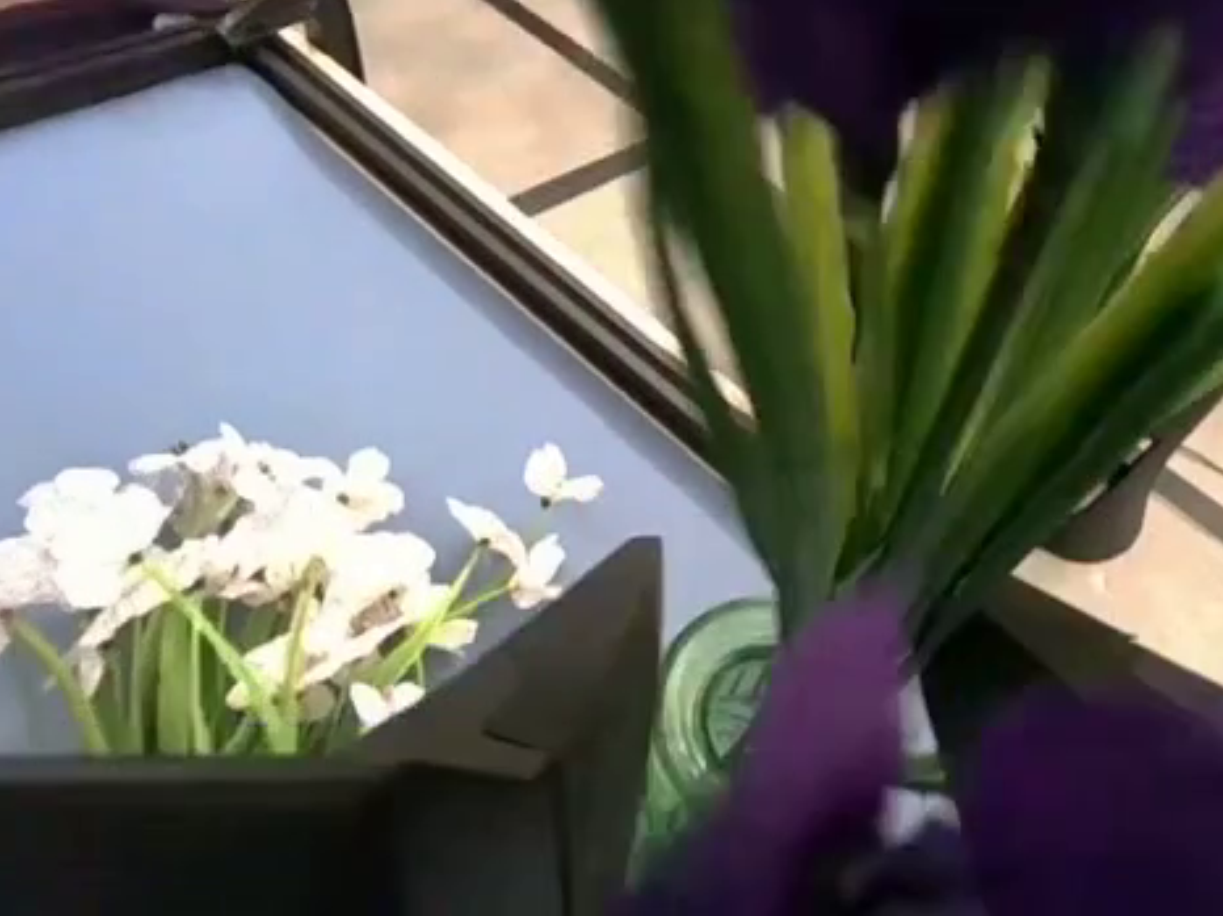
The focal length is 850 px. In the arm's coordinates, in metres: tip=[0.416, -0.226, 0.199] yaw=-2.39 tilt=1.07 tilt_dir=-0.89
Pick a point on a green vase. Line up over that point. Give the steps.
Green vase: at (715, 667)
Where the gripper would land: (806, 581)
Error right in the image ≈ -0.004 m
Error up in the image ≈ 0.018 m (as if seen from straight overhead; perspective puts the point's pixel below the landing spot)
Image right, in the arm's axes = (cos(yaw), sin(yaw)) = (cos(-2.39), sin(-2.39)) = (-0.731, -0.683)
Image up, in the arm's axes = (-sin(yaw), cos(yaw)) = (0.683, -0.731)
Move = error right * image right + error up * image up = -0.004 * (-0.731, -0.683) + 0.018 * (0.683, -0.731) = (0.015, -0.010) m
New position = tip + move = (0.416, -0.226) + (0.015, -0.010) = (0.431, -0.236) m
Distance to move = sqrt(0.015^2 + (-0.010)^2) = 0.018 m
Lined up to begin with (within 0.02 m)? 0.018 < 0.02, so yes
